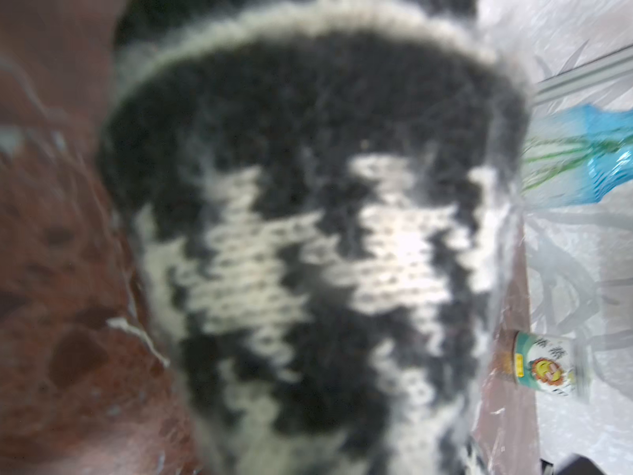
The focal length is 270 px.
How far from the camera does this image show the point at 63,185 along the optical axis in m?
0.099

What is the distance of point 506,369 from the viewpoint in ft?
1.224

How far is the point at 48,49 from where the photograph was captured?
0.098 meters

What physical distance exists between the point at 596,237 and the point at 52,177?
0.725 metres

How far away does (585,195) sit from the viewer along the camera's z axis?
1.020 ft

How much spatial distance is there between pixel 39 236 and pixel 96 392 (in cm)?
5.3

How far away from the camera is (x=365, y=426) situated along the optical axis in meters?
0.050

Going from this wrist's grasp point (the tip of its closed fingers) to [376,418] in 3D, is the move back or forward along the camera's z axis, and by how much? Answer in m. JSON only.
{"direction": "back", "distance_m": 0.046}

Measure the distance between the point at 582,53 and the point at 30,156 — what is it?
711mm

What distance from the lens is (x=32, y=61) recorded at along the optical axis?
9.6cm

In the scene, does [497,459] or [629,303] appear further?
[629,303]

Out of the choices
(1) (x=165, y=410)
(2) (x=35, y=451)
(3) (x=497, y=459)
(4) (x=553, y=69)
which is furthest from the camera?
(4) (x=553, y=69)

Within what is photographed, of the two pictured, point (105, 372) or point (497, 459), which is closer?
point (105, 372)

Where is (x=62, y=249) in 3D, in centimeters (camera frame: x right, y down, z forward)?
(-8.5, 0.4, 9.8)

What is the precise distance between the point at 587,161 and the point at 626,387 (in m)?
0.438

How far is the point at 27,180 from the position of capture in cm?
9.4

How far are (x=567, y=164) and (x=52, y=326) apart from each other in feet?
1.556

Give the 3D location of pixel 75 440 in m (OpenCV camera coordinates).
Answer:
(-0.080, 0.064, 0.097)

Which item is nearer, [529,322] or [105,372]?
[105,372]

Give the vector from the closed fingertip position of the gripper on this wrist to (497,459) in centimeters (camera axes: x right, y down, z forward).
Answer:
(23.4, 22.7, 23.9)

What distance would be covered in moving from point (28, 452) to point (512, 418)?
0.519 meters

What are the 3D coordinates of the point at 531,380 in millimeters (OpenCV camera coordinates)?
(328, 203, 377)

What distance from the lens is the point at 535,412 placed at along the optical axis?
463mm

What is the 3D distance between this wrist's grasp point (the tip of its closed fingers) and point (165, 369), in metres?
0.071

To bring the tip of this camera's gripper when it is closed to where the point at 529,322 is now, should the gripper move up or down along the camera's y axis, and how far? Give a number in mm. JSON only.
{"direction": "down", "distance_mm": 99}

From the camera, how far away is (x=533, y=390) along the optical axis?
462 mm

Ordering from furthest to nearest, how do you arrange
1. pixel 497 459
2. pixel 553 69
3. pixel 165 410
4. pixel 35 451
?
pixel 553 69 → pixel 497 459 → pixel 165 410 → pixel 35 451
